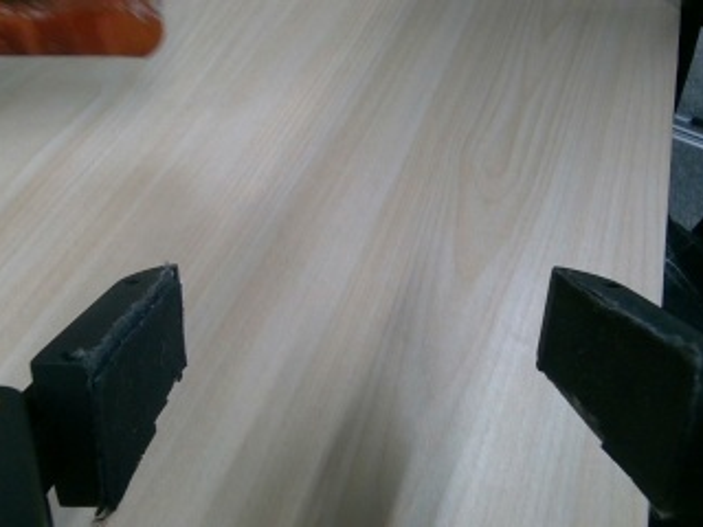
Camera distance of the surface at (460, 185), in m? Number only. 0.190
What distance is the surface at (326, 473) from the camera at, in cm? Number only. 13.3
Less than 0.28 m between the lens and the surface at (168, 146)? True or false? True
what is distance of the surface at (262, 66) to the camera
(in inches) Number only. 8.1
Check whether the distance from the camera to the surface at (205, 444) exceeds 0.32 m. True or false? False
